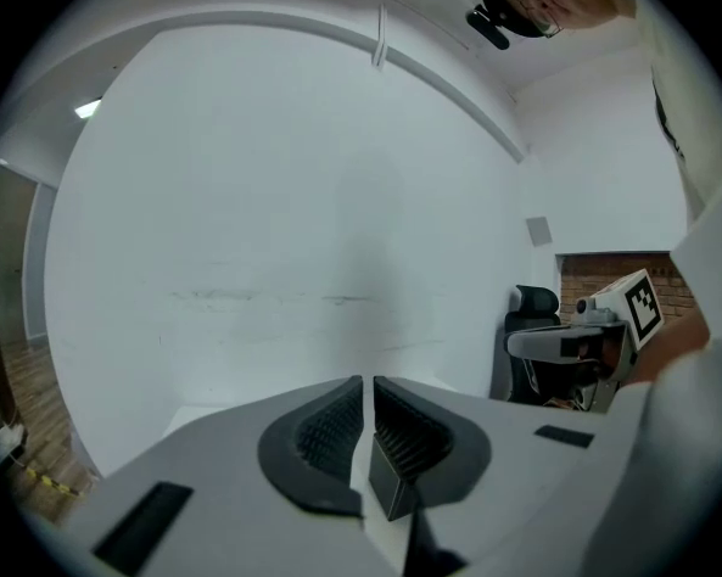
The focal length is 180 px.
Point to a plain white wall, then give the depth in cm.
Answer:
(283, 222), 39.6 cm

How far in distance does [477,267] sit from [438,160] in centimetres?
46.4

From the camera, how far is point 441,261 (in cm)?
60.1

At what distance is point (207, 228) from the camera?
329 millimetres

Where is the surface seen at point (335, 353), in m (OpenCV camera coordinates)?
(-0.067, 0.169, 0.460)

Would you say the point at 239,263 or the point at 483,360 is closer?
the point at 239,263

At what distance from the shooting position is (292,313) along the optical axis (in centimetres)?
41.5

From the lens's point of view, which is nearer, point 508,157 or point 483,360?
point 483,360

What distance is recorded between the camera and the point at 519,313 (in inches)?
28.84

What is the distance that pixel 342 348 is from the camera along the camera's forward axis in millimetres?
468

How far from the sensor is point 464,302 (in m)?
0.664

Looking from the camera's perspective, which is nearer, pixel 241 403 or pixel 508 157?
pixel 241 403

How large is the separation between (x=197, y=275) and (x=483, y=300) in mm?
988

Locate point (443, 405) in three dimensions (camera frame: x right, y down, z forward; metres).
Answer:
(0.037, 0.053, 0.070)

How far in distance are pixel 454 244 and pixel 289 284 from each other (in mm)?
579

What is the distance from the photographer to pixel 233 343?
1.183ft

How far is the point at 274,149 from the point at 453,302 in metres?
0.736

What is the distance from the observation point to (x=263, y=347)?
0.389m
